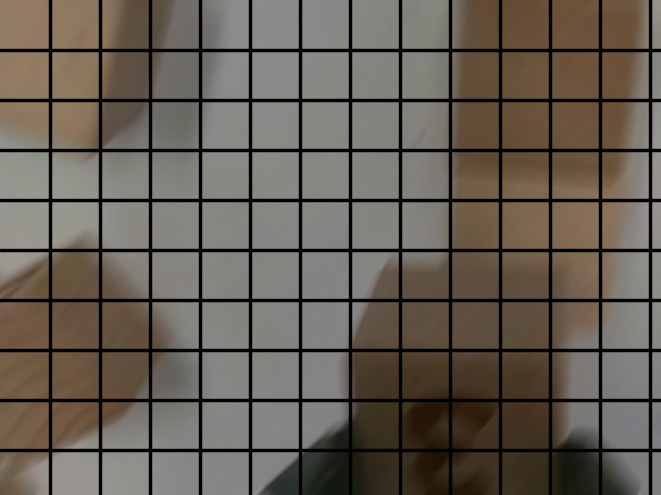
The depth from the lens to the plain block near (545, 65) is 15.7 cm.
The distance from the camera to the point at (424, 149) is 19.6 cm.
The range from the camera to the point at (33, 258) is 21.8 cm.
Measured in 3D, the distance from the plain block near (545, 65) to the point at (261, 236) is 7.6 cm.
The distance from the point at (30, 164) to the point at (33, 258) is 2.1 cm.
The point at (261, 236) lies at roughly 20.8 cm from the camera.
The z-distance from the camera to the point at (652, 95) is 18.5 cm.
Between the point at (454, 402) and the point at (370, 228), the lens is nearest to the point at (454, 402).
